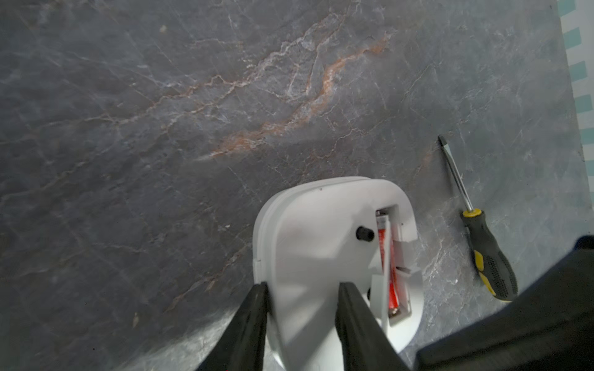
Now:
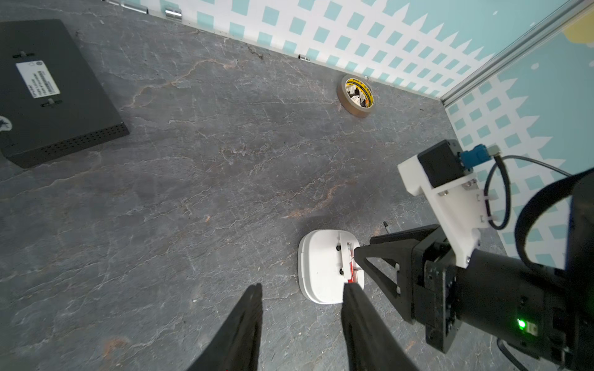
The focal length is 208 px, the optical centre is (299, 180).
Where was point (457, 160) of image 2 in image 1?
moved
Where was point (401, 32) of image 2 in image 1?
out of view
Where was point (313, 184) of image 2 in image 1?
[284, 56]
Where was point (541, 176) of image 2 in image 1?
out of view
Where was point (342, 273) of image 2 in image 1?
[372, 295]
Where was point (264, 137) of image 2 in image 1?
out of view
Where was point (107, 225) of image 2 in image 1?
out of view
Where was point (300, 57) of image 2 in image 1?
out of view
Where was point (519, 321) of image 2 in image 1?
moved
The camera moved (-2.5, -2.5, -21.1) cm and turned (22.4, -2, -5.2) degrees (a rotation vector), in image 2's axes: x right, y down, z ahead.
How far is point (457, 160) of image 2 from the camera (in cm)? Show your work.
Match in image 1: it moved, so can't triangulate
Depth ≈ 16.9 cm
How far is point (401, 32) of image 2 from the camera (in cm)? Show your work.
Match in image 1: out of view, so can't triangulate
Depth ≈ 50.4 cm
